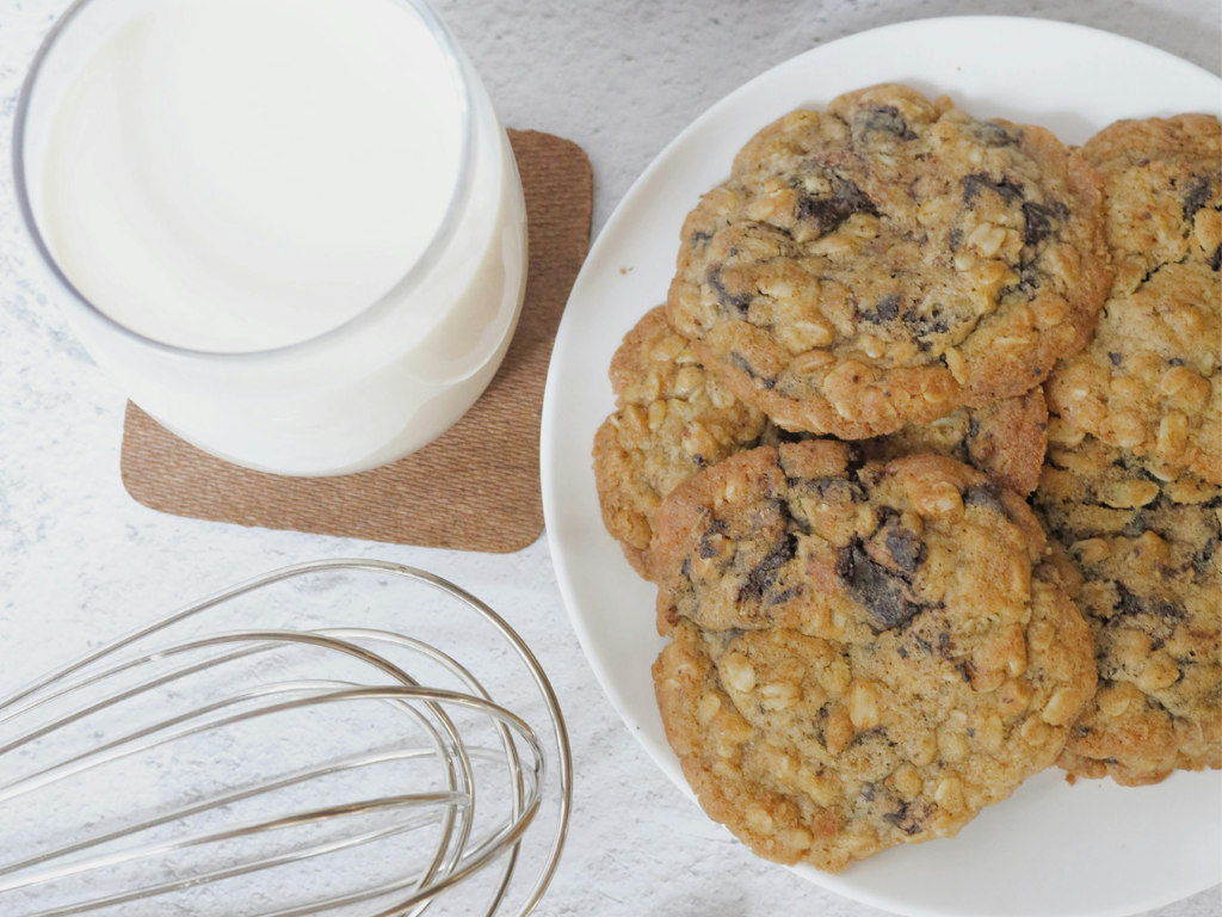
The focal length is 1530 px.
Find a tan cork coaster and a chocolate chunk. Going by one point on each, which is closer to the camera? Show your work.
Tan cork coaster: at (448, 468), depth ≈ 32.1 cm
Chocolate chunk: at (834, 205), depth ≈ 27.8 cm
Depths: 27.8 < 32.1
Closer: chocolate chunk
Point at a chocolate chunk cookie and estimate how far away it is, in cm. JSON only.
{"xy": [726, 425], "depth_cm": 28.9}
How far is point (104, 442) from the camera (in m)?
0.34
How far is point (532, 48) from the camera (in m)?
0.34
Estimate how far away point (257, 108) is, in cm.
25.1
